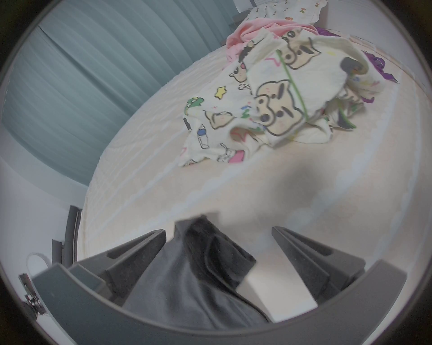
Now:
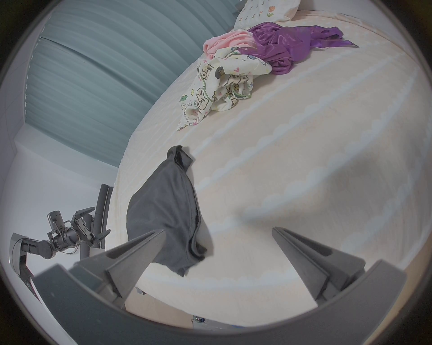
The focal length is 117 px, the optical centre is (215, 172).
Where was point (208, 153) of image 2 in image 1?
hidden
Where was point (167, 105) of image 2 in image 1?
[151, 117]
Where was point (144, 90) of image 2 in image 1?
[123, 99]
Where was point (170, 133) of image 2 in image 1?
[162, 166]
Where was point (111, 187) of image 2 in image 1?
[80, 211]
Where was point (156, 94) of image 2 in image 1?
[136, 105]
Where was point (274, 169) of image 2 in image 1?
out of view
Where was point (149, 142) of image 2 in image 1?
[123, 172]
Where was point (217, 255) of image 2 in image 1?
out of view
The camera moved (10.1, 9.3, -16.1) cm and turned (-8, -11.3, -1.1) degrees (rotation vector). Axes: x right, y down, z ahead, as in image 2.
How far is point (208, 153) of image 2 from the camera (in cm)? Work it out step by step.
Match in image 1: hidden, so can't triangulate
Depth by eye ≈ 21.7 cm
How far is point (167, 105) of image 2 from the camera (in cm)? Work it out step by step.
Match in image 1: (151, 117)
Lens distortion: too large to triangulate
Depth by eye ≈ 57.9 cm
